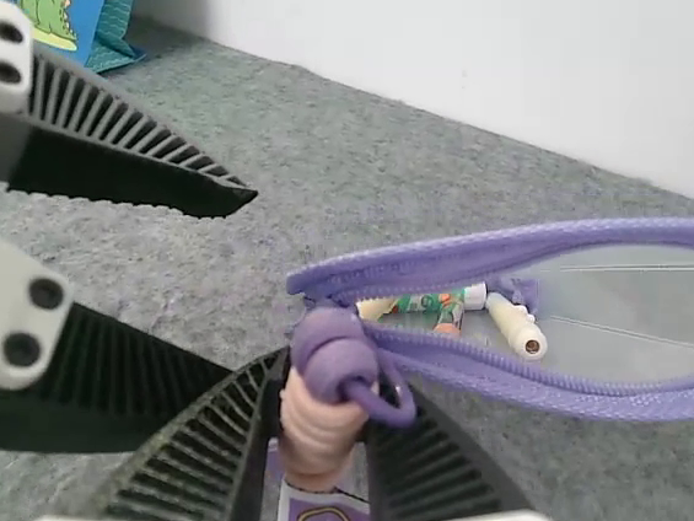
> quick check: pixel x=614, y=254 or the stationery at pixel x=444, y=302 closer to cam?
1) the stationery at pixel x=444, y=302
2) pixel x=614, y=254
1)
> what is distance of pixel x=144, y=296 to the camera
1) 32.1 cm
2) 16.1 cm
1)
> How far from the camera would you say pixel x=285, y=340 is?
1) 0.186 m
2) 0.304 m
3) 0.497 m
2)
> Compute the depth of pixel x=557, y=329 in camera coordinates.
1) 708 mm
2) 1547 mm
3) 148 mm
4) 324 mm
4)
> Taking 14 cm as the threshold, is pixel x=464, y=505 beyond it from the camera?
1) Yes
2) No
2)
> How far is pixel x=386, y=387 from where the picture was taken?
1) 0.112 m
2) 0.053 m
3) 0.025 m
1)
